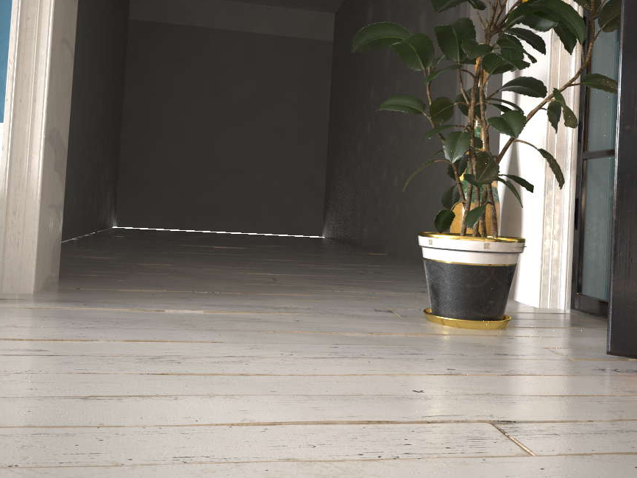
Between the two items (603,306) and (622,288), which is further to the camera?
(603,306)

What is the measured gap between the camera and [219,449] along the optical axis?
0.96 metres

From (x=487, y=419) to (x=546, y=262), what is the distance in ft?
5.50

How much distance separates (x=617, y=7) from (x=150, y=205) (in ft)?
22.9

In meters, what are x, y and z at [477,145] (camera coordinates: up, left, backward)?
(0.35, -0.61, -2.45)

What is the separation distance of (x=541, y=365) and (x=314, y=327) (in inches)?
26.1

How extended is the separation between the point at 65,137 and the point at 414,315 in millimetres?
1578

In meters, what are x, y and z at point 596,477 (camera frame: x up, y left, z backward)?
(-0.33, -0.39, -0.93)

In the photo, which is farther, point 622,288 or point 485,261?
point 485,261

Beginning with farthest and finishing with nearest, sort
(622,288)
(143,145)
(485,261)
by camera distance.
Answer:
(143,145) → (485,261) → (622,288)

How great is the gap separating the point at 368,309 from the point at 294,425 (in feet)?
4.35

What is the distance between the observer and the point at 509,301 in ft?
9.30

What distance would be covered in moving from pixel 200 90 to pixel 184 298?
6307 mm

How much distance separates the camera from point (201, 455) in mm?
939

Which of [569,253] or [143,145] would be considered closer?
[569,253]

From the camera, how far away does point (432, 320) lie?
7.15 ft

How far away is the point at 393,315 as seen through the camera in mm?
2297

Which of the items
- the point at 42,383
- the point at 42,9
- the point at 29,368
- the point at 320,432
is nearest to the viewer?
the point at 320,432

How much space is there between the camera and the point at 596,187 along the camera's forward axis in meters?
2.56

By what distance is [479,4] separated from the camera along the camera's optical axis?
7.24 ft

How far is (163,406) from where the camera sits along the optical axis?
1146 millimetres

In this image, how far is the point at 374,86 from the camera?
20.9 feet

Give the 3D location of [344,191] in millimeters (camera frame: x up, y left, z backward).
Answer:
(546, -300, -7451)
